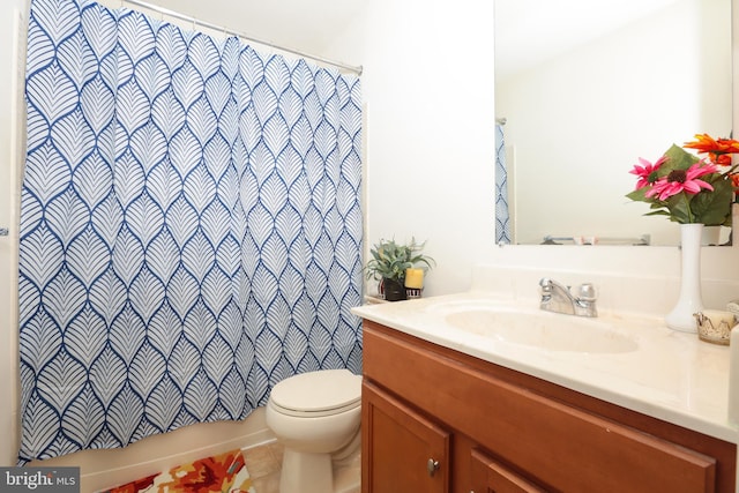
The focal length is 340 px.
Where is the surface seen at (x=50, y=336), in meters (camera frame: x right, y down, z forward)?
(-1.15, 0.32, 1.24)

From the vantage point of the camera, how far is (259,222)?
1594mm

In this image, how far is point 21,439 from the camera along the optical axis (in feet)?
4.09

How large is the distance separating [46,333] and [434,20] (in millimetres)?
1953

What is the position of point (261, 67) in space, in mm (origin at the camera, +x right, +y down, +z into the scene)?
(-502, -832, 1598)

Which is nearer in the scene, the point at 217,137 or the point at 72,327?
the point at 72,327

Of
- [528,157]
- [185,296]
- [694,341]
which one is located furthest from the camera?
[185,296]

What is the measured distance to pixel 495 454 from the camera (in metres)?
0.63

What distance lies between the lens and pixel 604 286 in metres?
0.96

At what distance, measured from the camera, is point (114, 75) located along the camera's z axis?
132 centimetres

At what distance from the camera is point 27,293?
1.20 meters

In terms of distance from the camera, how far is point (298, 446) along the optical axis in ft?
4.00

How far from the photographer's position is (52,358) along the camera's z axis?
4.07 feet

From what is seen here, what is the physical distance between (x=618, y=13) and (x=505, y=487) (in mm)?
1220

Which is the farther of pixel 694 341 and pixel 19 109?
pixel 19 109

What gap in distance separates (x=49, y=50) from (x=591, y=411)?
187 cm

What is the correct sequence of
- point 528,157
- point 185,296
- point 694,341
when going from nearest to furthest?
point 694,341, point 528,157, point 185,296

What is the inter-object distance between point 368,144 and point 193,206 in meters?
0.97

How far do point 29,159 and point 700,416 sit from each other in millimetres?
1822

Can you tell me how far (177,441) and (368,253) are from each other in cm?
125

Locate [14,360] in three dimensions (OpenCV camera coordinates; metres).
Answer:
(-1.29, 0.42, 1.25)

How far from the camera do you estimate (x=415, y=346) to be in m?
0.82

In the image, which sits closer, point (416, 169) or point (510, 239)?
point (510, 239)
